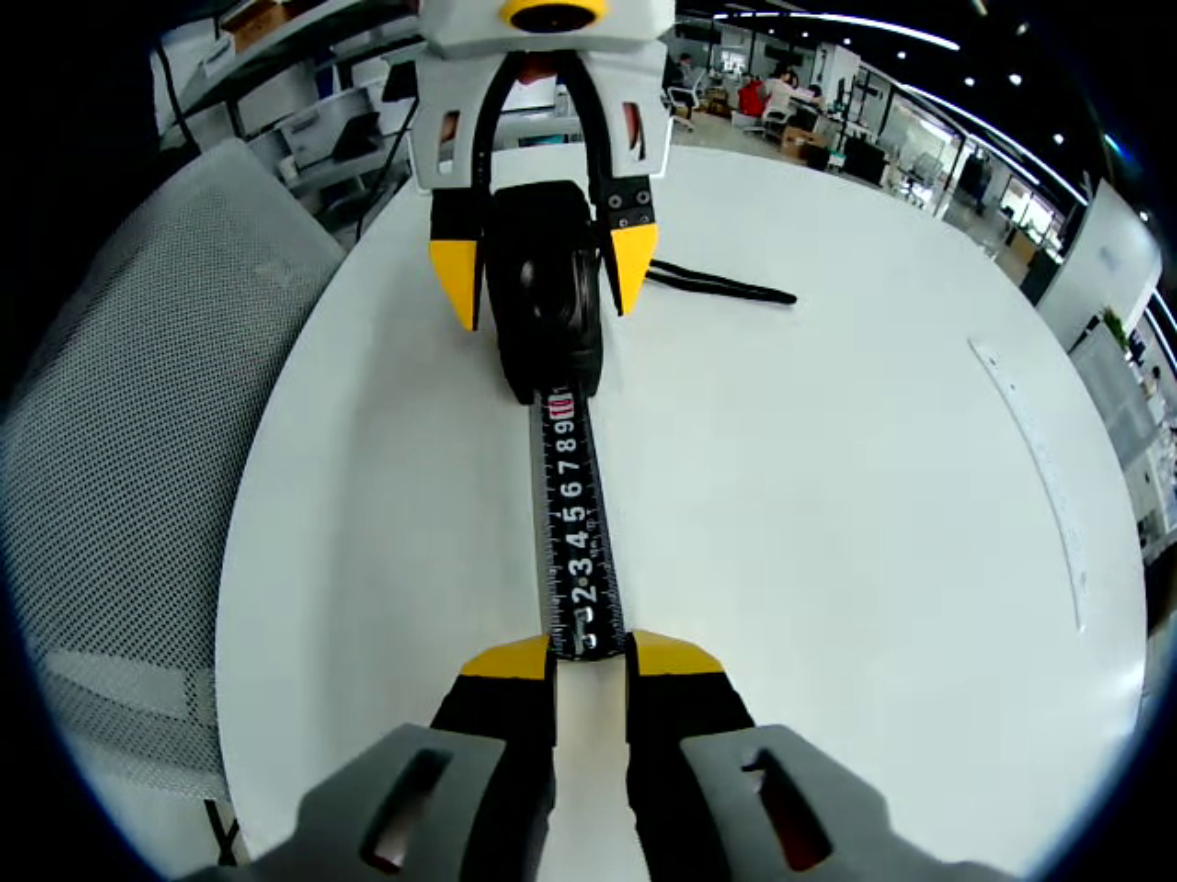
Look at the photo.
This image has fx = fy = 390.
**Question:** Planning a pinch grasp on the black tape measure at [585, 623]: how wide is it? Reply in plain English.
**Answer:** Measured across, the black tape measure at [585, 623] comes to 2.2cm.

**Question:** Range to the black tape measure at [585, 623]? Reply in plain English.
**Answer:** Judging by eye, the black tape measure at [585, 623] is 11.6cm from the camera.

